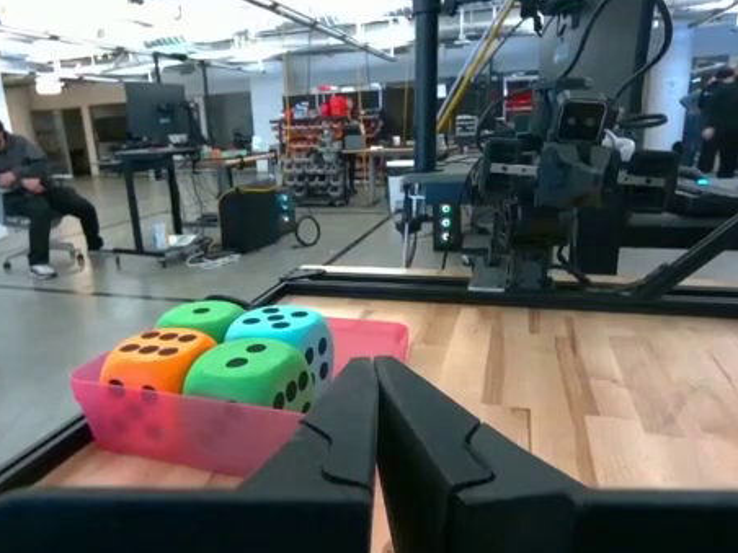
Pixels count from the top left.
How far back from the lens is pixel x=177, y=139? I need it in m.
4.100 m

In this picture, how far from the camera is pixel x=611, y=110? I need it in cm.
56.7 cm

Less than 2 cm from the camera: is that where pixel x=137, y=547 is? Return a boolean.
false

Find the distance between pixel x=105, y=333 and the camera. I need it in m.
3.060 m

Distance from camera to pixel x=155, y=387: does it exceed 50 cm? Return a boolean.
false

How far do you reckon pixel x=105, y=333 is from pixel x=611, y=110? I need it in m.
3.141 m

